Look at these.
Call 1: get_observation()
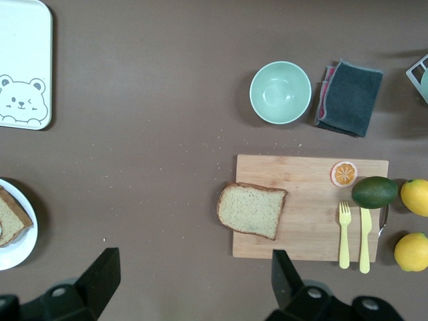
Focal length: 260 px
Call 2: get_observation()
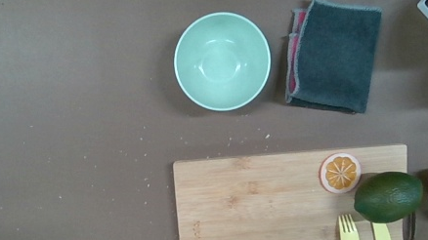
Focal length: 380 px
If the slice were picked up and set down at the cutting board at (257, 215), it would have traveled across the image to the left.
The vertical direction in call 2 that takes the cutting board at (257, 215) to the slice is up.
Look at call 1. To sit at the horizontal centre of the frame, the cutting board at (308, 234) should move left.
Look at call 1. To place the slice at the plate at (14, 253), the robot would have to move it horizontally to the left in the image.
